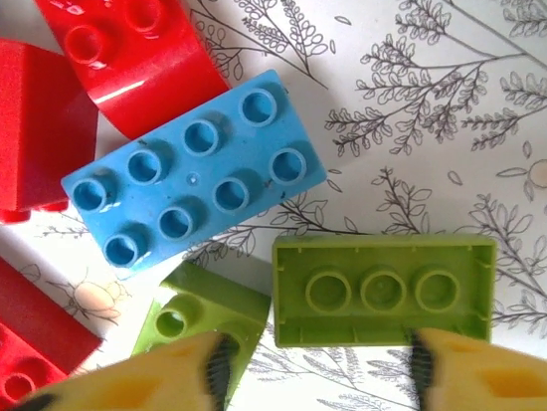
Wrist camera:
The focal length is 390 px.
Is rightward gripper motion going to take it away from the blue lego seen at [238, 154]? Yep.
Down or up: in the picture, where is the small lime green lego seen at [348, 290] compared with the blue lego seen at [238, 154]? Down.
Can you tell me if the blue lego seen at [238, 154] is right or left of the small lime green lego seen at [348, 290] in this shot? Left.
